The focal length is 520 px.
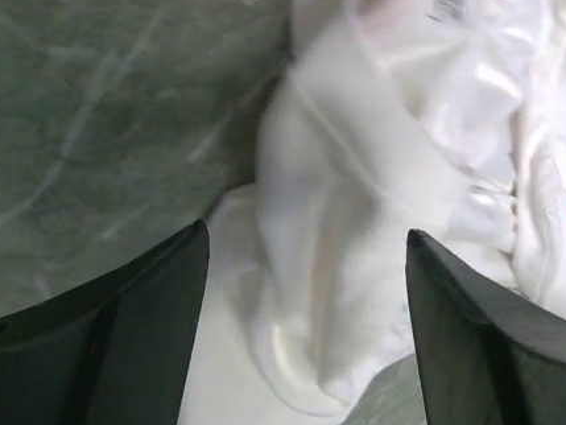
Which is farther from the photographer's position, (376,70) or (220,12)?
(220,12)

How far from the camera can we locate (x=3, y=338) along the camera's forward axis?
0.243ft

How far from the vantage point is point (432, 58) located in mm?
160

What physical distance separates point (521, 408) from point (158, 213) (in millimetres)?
167

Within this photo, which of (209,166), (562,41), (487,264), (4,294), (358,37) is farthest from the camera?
(487,264)

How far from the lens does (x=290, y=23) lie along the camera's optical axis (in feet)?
0.673

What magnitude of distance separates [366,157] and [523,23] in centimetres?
12.3

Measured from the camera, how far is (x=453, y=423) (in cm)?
9.5

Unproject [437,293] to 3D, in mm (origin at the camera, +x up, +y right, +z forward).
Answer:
(-17, 32, 108)

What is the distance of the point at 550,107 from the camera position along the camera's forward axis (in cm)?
27.7

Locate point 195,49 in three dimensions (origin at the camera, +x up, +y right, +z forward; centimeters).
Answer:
(6.0, -3.2, 18.8)

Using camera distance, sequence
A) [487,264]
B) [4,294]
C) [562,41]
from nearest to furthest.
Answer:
1. [4,294]
2. [562,41]
3. [487,264]

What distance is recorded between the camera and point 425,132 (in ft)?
0.535

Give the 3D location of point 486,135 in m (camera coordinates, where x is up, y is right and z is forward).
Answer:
(0.034, 0.089, 0.219)

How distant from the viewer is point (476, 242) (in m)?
0.290

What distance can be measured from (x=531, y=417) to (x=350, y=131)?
110 mm

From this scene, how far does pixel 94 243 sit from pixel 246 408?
0.439 ft

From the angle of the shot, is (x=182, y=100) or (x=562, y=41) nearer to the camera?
(x=182, y=100)

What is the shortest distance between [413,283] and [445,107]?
0.068 metres

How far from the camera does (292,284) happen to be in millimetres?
199

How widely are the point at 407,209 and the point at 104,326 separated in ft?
0.363

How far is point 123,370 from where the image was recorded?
3.72 inches

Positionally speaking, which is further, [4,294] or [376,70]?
[4,294]
